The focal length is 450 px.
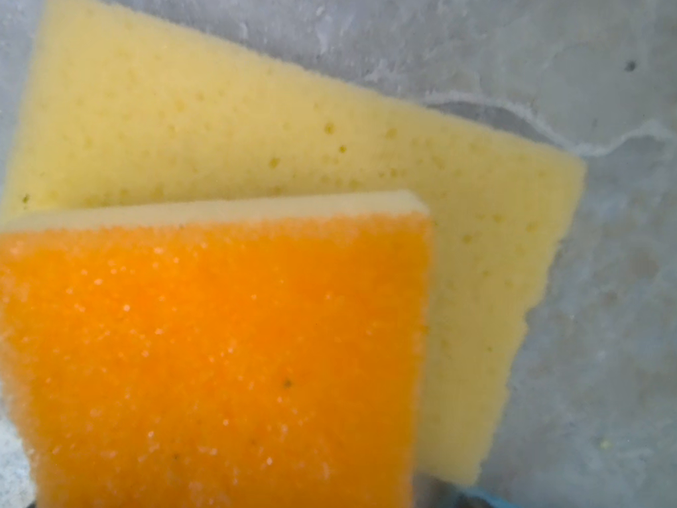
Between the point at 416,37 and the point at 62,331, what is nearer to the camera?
the point at 62,331

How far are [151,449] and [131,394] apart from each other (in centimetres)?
1.0

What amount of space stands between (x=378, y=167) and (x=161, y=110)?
1.89 inches

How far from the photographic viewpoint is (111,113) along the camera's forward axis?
91 mm

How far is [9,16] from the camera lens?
0.100 metres

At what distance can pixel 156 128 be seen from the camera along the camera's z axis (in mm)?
92

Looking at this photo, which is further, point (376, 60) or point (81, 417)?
point (376, 60)

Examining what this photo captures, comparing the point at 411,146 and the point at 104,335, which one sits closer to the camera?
the point at 104,335

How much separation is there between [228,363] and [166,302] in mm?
13

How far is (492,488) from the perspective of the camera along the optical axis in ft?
0.424

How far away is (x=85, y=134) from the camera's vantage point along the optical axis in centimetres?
9.1

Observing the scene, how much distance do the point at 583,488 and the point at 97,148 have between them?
150mm

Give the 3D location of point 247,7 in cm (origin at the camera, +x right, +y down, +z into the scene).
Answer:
(-2.3, -5.7, 11.0)

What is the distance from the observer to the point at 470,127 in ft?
0.332

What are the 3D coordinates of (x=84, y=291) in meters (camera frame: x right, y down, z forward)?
(-0.038, 0.005, 0.062)

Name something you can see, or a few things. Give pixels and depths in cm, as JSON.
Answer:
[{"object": "orange sponge", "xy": [206, 408], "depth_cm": 6.9}, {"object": "pale yellow sponge", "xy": [206, 111], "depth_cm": 9.3}]

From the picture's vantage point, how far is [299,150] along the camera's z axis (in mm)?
96

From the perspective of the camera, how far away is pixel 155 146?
0.092 m
